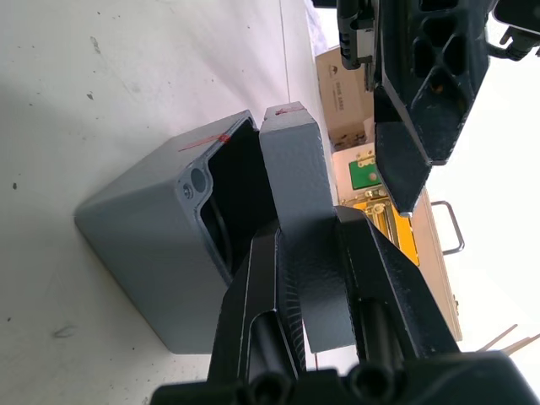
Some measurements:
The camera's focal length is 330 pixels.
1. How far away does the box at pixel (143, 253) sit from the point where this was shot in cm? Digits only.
9.7
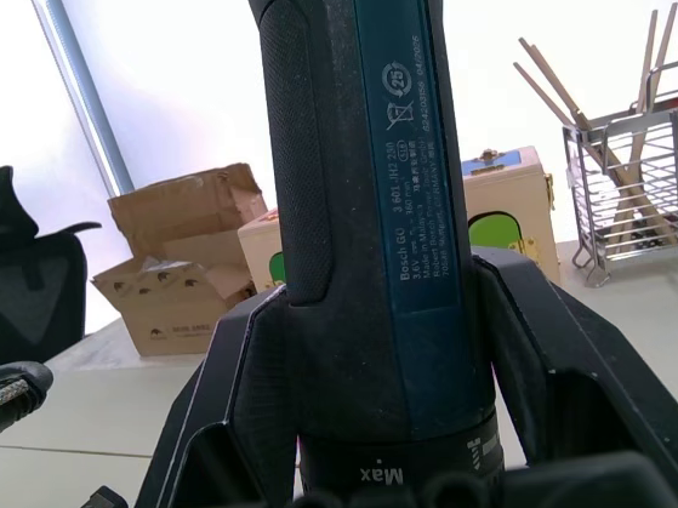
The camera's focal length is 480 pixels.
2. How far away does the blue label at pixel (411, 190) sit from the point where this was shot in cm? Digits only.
7.7
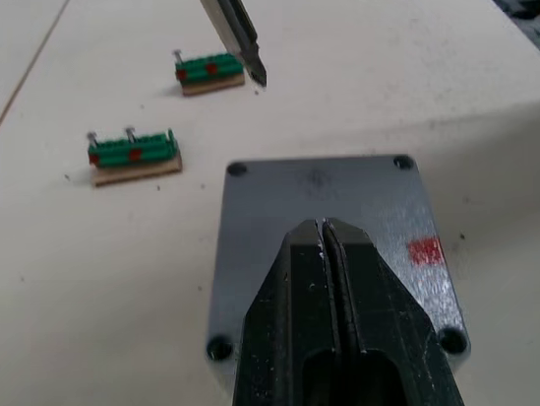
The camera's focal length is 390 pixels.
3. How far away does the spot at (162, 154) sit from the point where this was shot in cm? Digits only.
22.1
